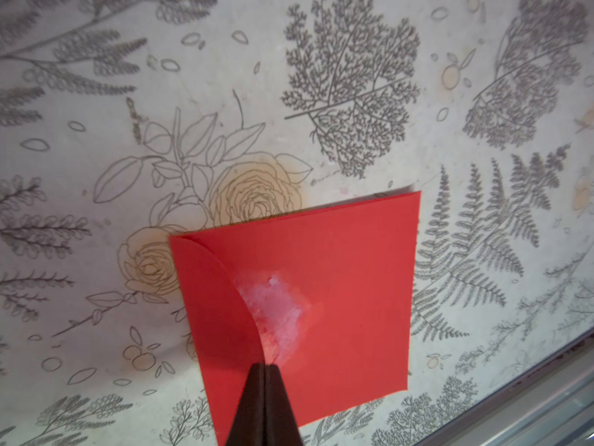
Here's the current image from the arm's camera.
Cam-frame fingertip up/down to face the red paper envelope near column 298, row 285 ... Up
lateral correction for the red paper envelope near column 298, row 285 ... Right
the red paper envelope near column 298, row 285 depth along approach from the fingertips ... 0.9 in
